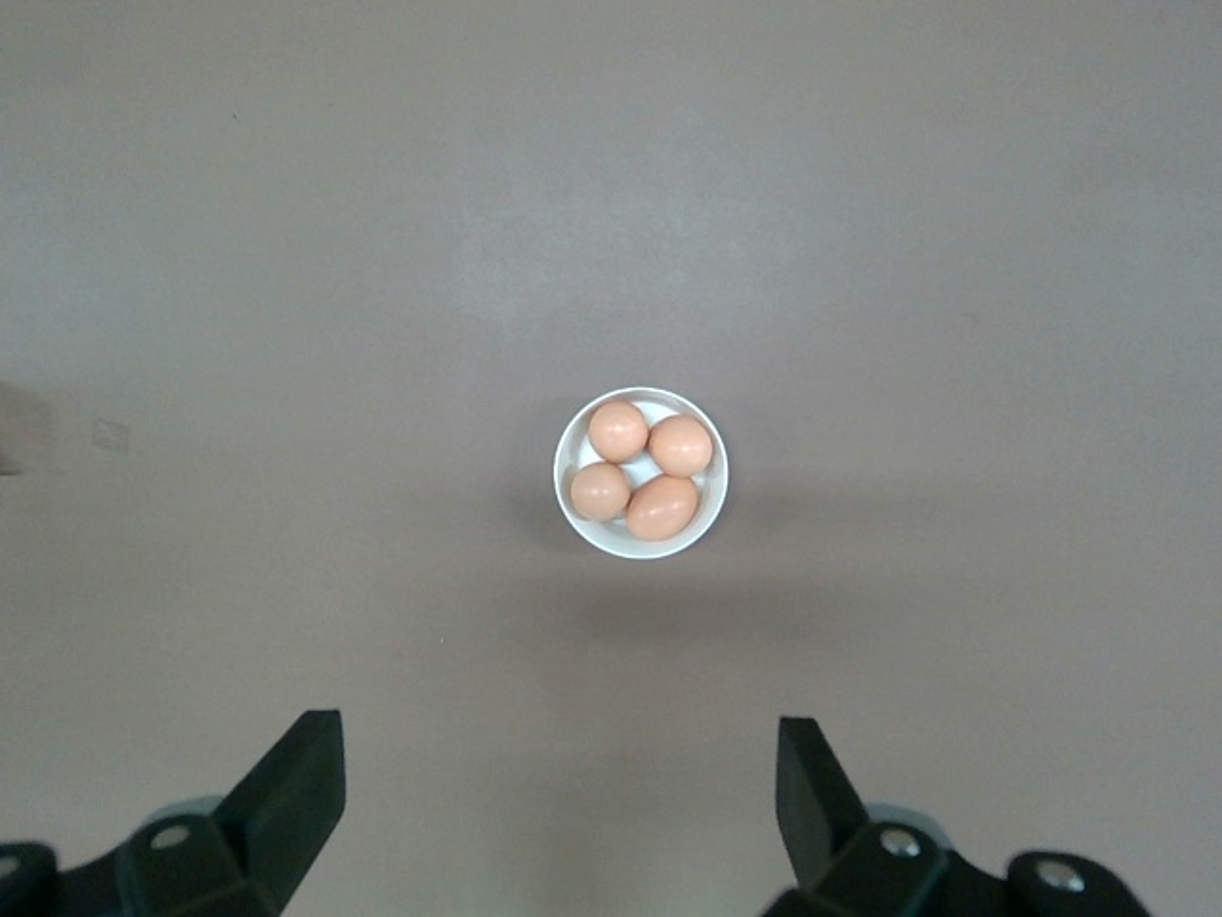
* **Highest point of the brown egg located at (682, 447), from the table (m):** 0.055
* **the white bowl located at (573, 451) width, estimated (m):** 0.120
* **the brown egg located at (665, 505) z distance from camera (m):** 0.505
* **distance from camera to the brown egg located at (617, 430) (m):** 0.496
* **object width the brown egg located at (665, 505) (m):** 0.046
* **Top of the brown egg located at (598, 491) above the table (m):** 0.052
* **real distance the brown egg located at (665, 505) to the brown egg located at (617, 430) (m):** 0.061
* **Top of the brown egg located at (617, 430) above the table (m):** 0.053
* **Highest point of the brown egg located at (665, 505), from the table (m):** 0.049
